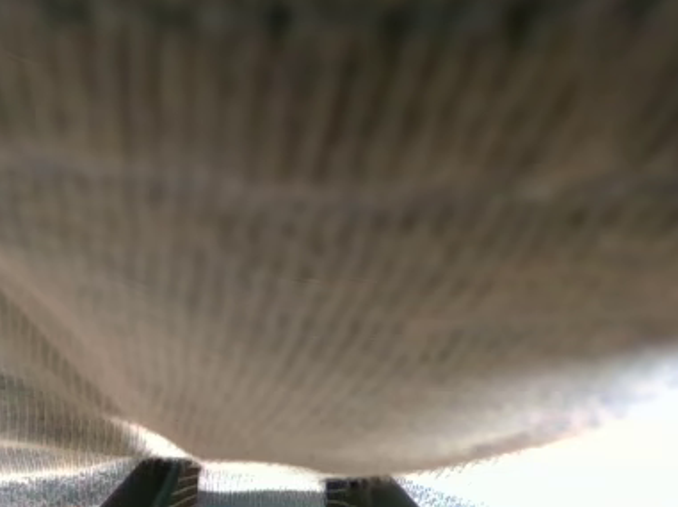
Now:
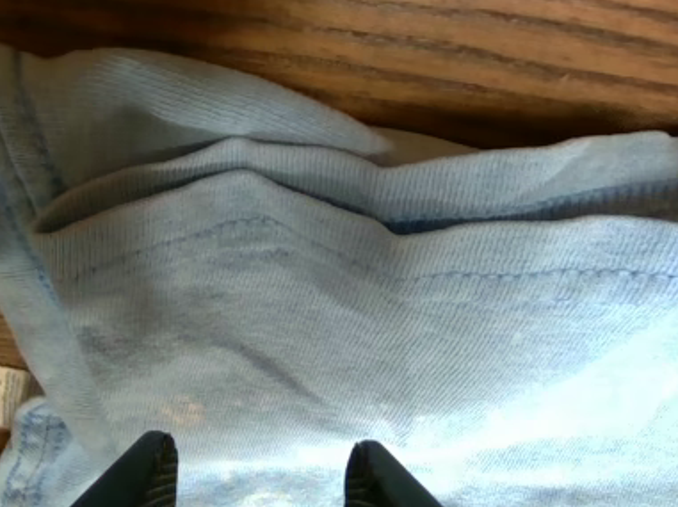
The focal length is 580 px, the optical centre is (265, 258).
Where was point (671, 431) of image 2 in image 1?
out of view
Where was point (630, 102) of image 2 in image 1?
out of view
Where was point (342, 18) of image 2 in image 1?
out of view
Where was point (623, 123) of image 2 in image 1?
out of view
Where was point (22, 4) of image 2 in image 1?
out of view
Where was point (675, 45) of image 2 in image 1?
out of view
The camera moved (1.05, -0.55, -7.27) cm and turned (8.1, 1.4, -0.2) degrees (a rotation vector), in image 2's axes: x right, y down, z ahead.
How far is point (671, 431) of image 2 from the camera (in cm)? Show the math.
In image 1: out of view, so can't triangulate
Estimated depth: about 15.9 cm
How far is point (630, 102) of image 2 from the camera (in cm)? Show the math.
In image 1: out of view, so can't triangulate
Estimated depth: about 10.6 cm
